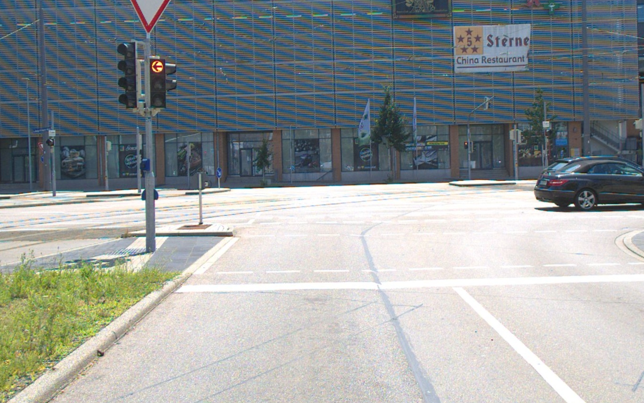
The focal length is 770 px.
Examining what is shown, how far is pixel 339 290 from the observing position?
9590 millimetres

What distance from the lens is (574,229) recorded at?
55.1 ft

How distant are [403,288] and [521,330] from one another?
8.21 ft

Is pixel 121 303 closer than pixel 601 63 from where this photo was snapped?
Yes

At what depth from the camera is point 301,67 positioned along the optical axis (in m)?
68.7

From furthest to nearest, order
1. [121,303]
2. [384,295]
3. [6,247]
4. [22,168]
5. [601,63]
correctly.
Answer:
[22,168] → [601,63] → [6,247] → [384,295] → [121,303]

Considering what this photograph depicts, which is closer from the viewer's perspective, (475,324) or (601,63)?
(475,324)

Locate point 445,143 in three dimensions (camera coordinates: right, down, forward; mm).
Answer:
(11218, -5060, 69095)

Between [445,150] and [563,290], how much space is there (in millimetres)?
60631

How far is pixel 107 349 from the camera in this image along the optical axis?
252 inches

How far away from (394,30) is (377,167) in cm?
1190

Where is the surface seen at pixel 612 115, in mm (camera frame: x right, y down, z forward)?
(25984, -7304, 67659)

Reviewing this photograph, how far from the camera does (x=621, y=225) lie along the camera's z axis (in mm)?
17414

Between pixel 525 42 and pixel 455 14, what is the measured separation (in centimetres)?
678

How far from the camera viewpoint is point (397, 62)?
224ft

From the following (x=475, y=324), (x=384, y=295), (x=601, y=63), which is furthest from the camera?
(x=601, y=63)

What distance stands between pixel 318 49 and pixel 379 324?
62.7 meters

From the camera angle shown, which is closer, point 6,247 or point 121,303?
point 121,303

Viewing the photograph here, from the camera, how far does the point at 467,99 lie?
6819cm

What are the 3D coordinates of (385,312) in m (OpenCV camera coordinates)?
(0.68, 1.12, 8.21)

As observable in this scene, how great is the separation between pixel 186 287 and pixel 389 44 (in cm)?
6085

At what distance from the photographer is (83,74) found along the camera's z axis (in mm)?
69624

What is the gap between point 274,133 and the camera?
228 ft
